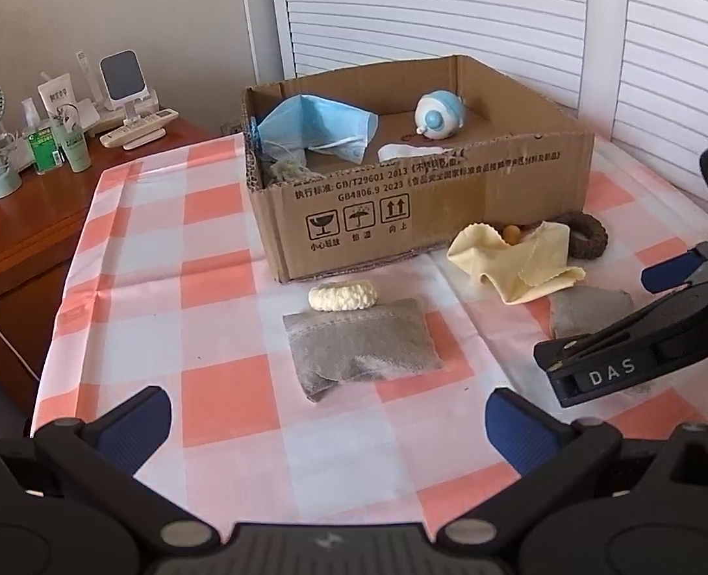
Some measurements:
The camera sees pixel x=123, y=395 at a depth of 27.1 centimetres.
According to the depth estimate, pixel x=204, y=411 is 26.3 centimetres from the camera.
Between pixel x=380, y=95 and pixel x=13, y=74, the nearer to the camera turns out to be pixel x=380, y=95.
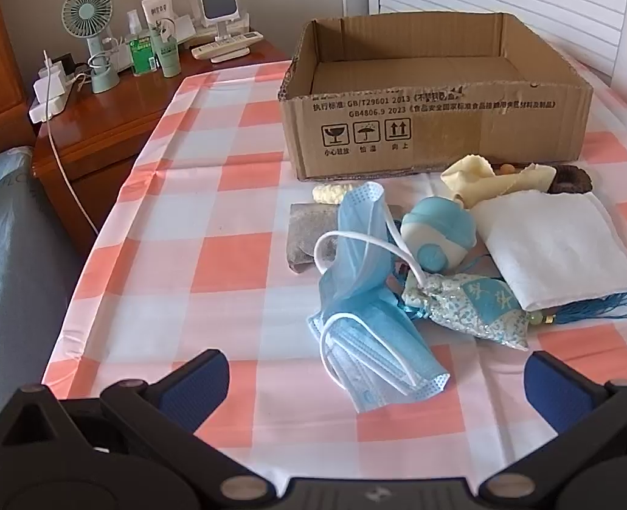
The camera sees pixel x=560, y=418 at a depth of 10.3 centimetres.
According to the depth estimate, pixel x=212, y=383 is 13.4 centimetres from the camera.
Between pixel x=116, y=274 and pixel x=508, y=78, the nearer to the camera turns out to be pixel x=116, y=274.
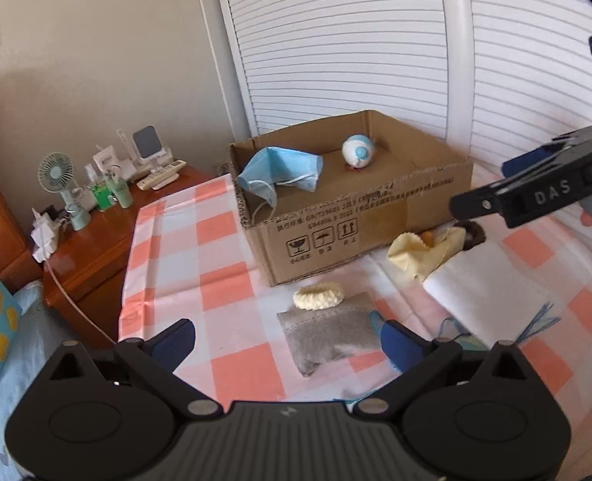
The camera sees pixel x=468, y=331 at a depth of 19.8 centimetres.
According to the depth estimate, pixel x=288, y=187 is 39.6 centimetres from the camera.
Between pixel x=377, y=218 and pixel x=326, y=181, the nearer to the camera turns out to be pixel x=377, y=218.
